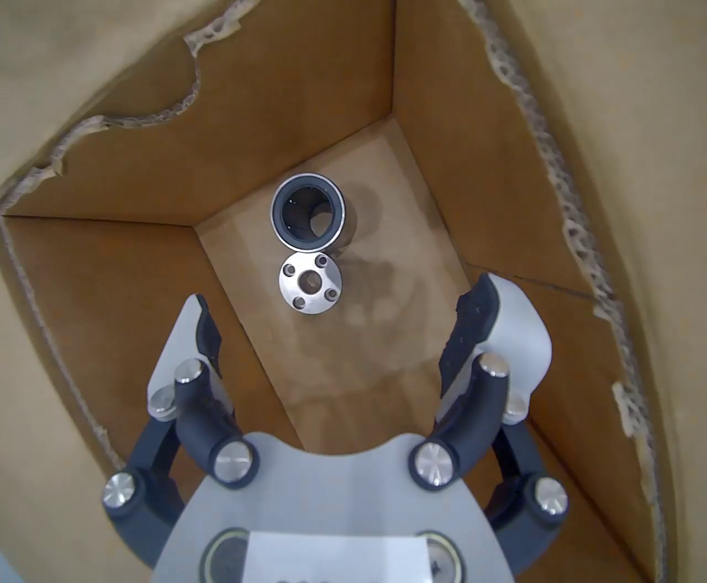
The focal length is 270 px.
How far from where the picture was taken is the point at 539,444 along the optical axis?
0.19 meters

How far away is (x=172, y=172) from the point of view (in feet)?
0.53

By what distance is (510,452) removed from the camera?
7.1 centimetres

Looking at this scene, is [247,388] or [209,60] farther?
[247,388]

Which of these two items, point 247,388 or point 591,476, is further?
point 247,388

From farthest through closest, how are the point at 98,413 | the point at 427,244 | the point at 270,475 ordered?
the point at 427,244, the point at 98,413, the point at 270,475

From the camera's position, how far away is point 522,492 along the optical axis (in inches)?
2.38

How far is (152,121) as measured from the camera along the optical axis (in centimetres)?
11.8

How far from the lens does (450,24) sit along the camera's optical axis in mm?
81

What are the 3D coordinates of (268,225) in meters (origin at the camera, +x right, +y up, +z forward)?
(-0.072, 0.054, 0.248)

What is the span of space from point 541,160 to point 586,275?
3.8 centimetres

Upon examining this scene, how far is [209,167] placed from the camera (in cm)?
17.5

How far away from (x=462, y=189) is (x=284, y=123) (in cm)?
11.8

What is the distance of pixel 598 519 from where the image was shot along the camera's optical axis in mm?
127

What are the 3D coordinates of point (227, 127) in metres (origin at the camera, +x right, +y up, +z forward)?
(-0.066, 0.089, 0.145)

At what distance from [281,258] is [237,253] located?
4.6 cm

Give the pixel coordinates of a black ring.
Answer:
[309,217]

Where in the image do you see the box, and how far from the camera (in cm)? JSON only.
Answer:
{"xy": [138, 264], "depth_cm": 18.8}

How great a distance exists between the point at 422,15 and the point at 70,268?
0.22 meters
